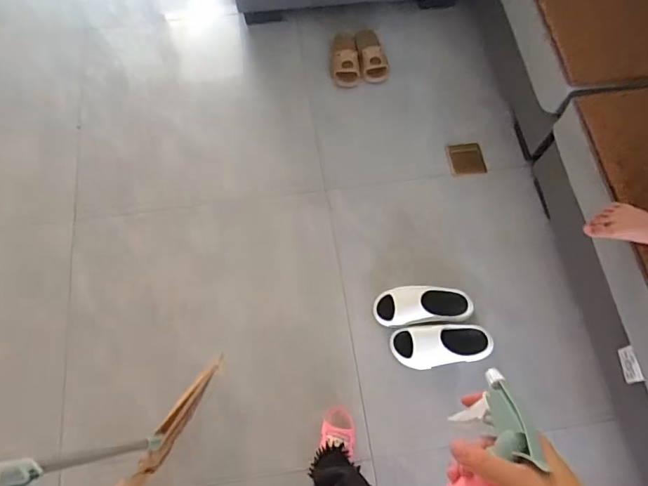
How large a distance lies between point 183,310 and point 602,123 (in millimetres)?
1194

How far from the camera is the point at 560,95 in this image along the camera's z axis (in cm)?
116.4

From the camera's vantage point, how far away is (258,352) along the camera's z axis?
4.188ft

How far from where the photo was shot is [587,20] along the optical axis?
52.45 inches

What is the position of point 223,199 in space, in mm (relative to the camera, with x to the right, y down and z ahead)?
(-324, -141, 1463)

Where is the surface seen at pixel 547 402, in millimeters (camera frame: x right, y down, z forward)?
(583, 415, 1187)

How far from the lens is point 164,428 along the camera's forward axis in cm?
105.6

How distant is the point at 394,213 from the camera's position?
1440 millimetres

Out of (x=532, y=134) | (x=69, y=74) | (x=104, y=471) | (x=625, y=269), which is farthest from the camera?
(x=69, y=74)

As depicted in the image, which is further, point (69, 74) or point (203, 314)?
point (69, 74)

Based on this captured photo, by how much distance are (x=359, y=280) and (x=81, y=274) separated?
851mm

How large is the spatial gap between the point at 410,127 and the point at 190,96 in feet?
2.576

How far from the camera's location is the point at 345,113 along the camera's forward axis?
158.2cm

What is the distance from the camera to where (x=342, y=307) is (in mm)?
1330

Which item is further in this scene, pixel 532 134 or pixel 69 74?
pixel 69 74

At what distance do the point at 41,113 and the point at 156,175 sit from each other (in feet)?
1.729

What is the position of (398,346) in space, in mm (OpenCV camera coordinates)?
(207, 288, 1265)

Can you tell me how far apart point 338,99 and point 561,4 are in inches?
28.91

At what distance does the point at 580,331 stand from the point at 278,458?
913mm

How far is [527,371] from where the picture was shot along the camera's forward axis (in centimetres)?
121.9

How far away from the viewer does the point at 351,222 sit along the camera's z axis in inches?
56.64

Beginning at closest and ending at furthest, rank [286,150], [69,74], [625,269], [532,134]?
[625,269]
[532,134]
[286,150]
[69,74]

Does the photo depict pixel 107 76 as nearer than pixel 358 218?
No
